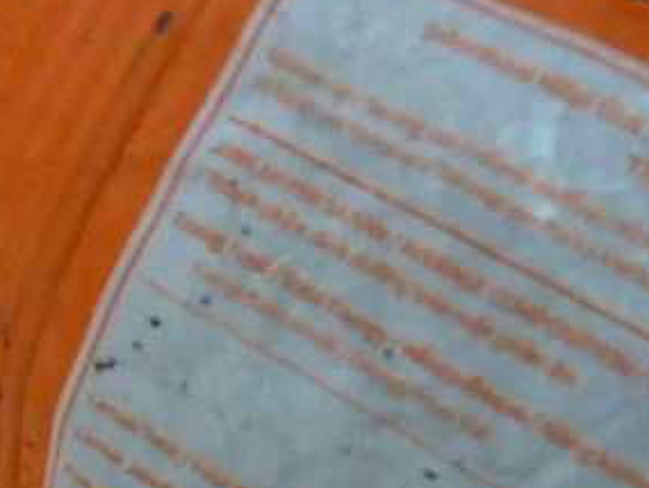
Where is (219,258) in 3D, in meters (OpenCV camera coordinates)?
(-0.007, 0.001, 0.056)

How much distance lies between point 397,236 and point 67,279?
2.4 cm

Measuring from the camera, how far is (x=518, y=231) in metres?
0.051

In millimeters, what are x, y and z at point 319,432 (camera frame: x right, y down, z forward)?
(0, 11, 53)

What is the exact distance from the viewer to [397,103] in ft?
0.175

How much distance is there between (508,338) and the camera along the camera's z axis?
51mm

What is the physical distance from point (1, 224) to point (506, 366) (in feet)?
0.119

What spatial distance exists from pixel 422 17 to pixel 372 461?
26 mm

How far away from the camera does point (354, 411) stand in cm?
5.3

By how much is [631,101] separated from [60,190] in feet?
0.118

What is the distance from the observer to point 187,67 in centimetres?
5.7

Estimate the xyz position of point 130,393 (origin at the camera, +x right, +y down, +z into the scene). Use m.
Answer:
(-0.013, 0.010, 0.059)

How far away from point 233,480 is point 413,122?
0.025 meters

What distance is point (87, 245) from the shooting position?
0.060m

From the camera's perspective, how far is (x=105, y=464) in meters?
0.060

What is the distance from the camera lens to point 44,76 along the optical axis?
0.202 ft

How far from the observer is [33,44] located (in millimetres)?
62
